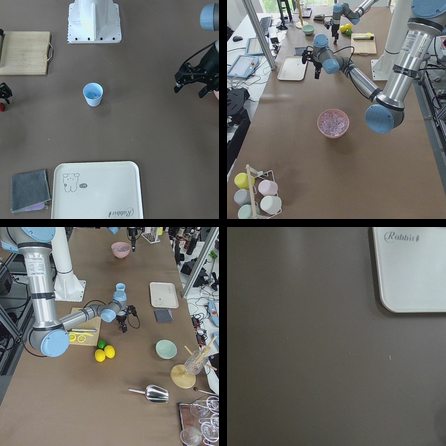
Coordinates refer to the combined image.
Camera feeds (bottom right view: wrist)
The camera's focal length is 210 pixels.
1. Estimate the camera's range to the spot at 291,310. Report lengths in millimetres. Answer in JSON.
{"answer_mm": 376}
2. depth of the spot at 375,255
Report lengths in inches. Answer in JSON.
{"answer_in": 17.2}
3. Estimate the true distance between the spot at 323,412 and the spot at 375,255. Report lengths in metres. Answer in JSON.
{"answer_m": 0.322}
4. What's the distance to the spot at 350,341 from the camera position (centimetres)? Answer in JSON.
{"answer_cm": 39.0}
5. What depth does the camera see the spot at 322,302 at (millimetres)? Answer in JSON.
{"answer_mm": 391}
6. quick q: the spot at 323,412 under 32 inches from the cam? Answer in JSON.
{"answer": true}
